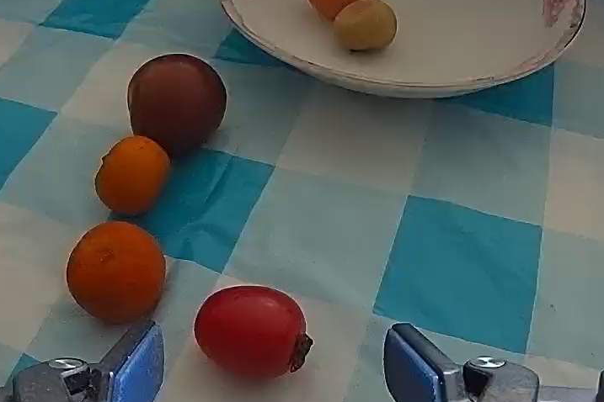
From the look of it, the whole checked cloth at (576, 219) is 227mm from the camera.
The breadth of the red tomato at (248, 329) is about 36mm.
Comparing the red tomato at (248, 329) and the plate at (487, 2), the smaller distance from the camera belongs to the red tomato.
